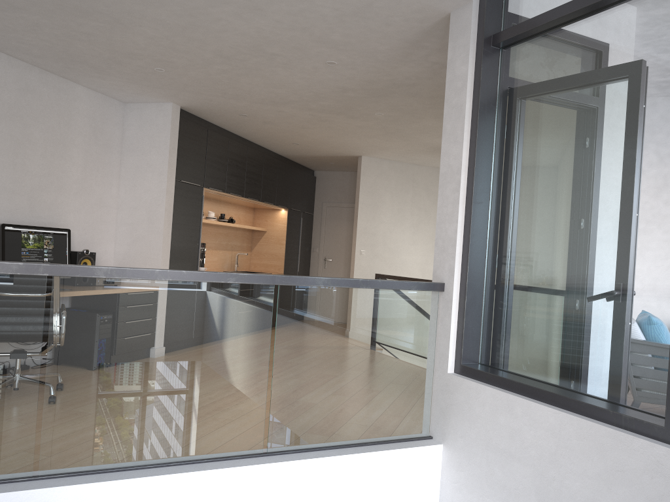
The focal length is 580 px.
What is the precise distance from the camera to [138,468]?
259cm

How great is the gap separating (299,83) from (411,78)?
1013 mm

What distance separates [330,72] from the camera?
4.75m

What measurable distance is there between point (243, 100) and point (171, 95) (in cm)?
72

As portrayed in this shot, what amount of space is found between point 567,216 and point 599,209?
0.59 feet

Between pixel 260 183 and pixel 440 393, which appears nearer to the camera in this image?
pixel 440 393

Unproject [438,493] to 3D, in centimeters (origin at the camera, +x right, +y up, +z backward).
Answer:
(58, -135, -324)

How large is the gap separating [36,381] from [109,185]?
13.5ft

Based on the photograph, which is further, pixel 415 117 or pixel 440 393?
pixel 415 117

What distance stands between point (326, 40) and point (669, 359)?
2942 millimetres

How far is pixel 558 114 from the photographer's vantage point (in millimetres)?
2885

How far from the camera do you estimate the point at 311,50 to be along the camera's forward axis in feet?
13.9

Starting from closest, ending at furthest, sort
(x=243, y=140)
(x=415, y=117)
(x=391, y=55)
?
(x=391, y=55) → (x=415, y=117) → (x=243, y=140)

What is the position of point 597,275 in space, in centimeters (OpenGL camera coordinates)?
(119, -11, -263)

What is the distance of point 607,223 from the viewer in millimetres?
2596

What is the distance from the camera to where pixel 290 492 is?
283cm

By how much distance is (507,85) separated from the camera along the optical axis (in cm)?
322

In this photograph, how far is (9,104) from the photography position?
491 cm

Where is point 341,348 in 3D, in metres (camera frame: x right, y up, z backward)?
(0.04, -0.51, -3.06)

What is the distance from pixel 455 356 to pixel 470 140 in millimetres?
1225

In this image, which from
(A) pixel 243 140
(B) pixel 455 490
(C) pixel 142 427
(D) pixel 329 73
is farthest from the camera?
(A) pixel 243 140

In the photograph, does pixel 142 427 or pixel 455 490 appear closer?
pixel 142 427

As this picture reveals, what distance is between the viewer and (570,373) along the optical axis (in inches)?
107
